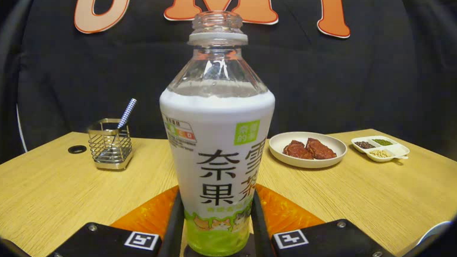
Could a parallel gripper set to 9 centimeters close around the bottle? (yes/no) yes
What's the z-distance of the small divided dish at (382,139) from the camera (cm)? I'd say 43.1 centimeters.
